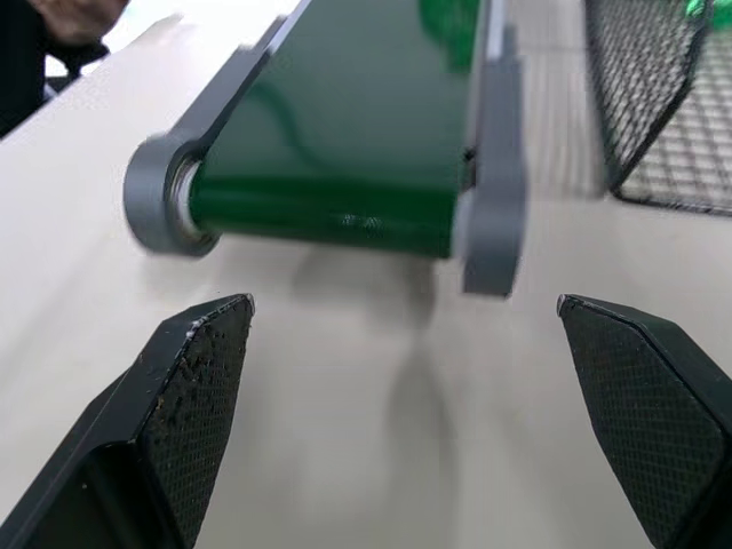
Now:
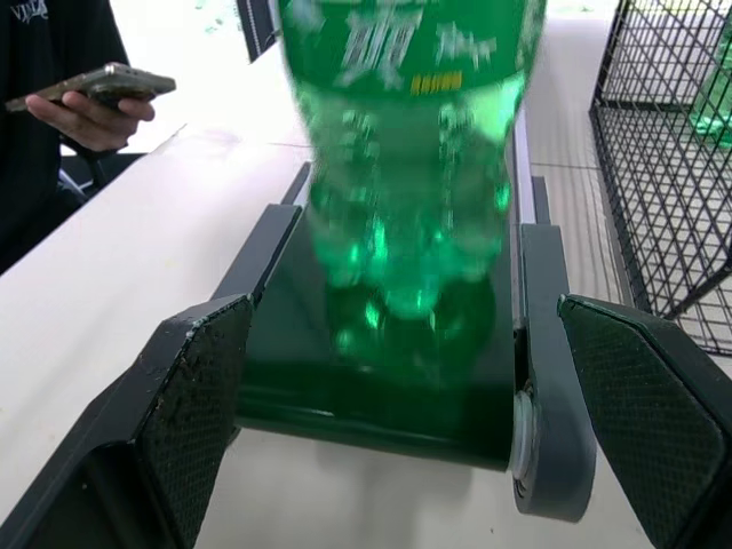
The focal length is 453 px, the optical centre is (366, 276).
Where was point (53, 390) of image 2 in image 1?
[45, 248]
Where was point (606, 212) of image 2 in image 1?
[588, 88]
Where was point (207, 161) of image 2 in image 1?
[189, 49]
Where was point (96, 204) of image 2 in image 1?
[78, 89]
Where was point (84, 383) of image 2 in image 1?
[74, 242]
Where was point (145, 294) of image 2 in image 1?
hidden
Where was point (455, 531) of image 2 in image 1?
[415, 347]
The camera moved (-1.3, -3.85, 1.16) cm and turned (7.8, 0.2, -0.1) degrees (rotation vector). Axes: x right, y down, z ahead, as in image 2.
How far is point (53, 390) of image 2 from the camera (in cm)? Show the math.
Match in image 1: (45, 248)
Lens distortion: small
With the camera's turn undone = (45, 248) rotated by (-7.8, -0.2, 0.1) degrees = (42, 309)
Disparity in y = 309 - 390 = -81 px
Pixels from centre = 309 - 276 = 33 px
Depth = (focal length · move down - pixels from centre · move ahead) / disparity = (453 · (-3.85) - 33 · 1.16) / (-81) = (-1744.05 - 38.28) / (-81) = -1782.33 / (-81) = 22.0 cm
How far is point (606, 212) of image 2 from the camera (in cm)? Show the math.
Match in image 1: (588, 88)
Lens distortion: small
With the camera's turn undone = (588, 88) rotated by (-7.8, -0.2, 0.1) degrees = (576, 157)
Disparity in y = 157 - 212 = -55 px
Pixels from centre = 157 - 276 = -119 px
Depth = (focal length · move down - pixels from centre · move ahead) / disparity = (453 · (-3.85) - (-119) · 1.16) / (-55) = (-1744.05 - (-138.04)) / (-55) = -1606.01 / (-55) = 29.2 cm
